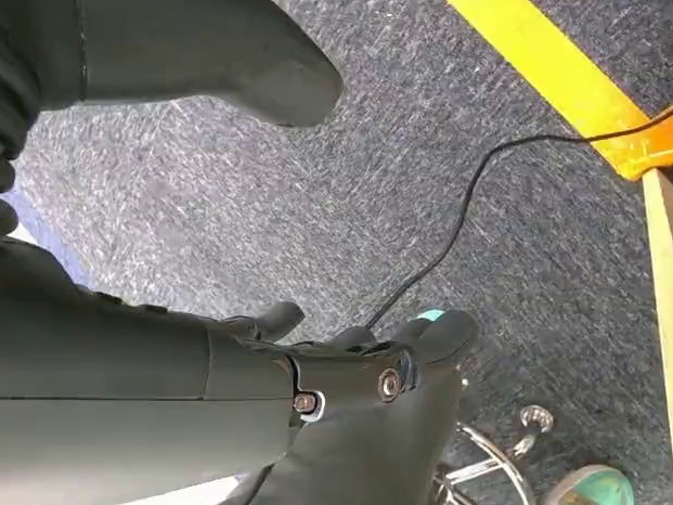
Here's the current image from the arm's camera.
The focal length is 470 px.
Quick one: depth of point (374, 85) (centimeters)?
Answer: 68.6
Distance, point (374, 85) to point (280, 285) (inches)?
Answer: 17.0
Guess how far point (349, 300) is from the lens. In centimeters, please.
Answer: 86.3
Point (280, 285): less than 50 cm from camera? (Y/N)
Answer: N
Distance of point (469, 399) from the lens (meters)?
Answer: 0.801
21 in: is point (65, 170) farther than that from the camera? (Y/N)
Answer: Y
